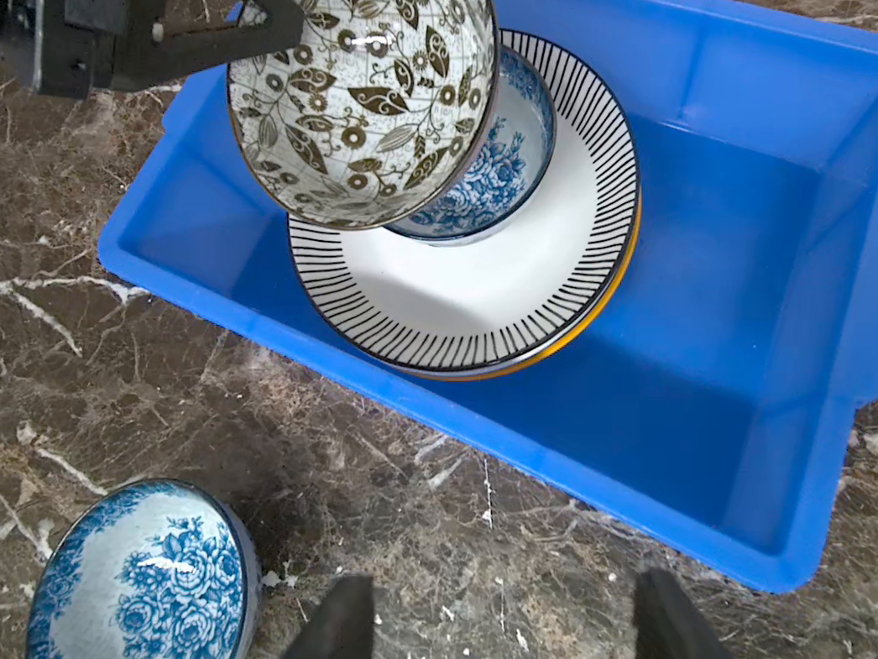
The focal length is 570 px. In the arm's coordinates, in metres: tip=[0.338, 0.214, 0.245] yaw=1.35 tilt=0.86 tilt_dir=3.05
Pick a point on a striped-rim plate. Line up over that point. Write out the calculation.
Striped-rim plate: at (484, 297)
Going straight down, the gripper lands at: (562, 546)
Error right in the picture ≈ -0.037 m
Error up in the picture ≈ 0.124 m
Picture right, in the arm's axes = (cos(yaw), sin(yaw)) = (cos(1.35), sin(1.35)) = (0.219, 0.976)
Picture up, in the arm's axes = (-sin(yaw), cos(yaw)) = (-0.976, 0.219)
Move = error right × picture right + error up × picture up = -0.037 × (0.219, 0.976) + 0.124 × (-0.976, 0.219) = (-0.129, -0.009) m
New position = tip + move = (0.338, 0.214) + (-0.129, -0.009) = (0.209, 0.205) m
Length of the move = √((-0.129)² + (-0.009)²) = 0.129 m
Lined up already (within 0.02 m)? 0.129 ≥ 0.02, so no
